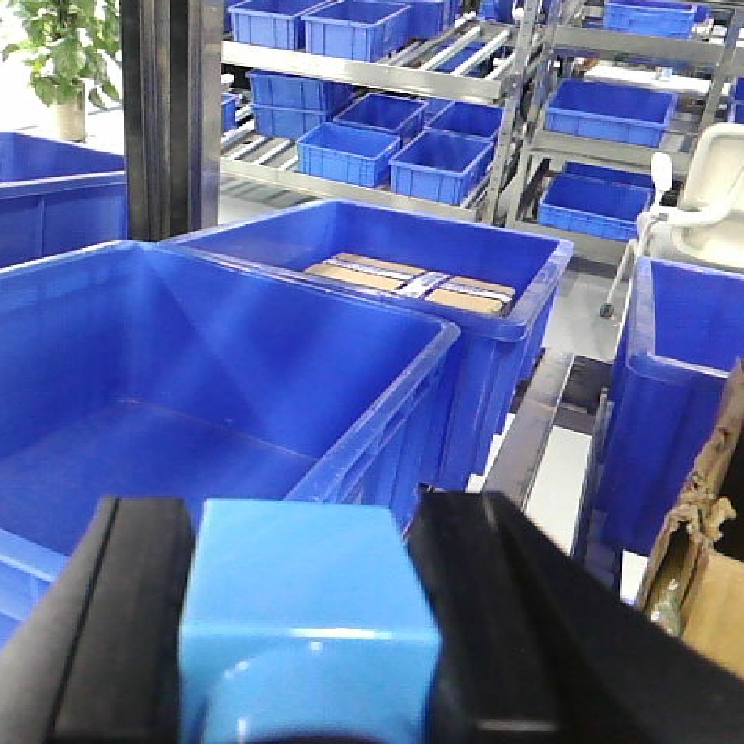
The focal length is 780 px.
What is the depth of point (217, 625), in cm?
8.5
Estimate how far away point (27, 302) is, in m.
0.59
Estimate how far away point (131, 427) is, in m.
0.70
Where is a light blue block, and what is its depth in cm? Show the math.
Location: (306, 611)
Edges: (181, 621), (434, 621)
Size in pixels = 434 - 181 = 253 px
Physical size ≈ 2.8 cm
Distance = focal length × physical size / size in pixels = 780 × 2.8 / 253 = 8.6 cm
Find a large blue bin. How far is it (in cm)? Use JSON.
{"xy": [2, 368], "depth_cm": 58.3}
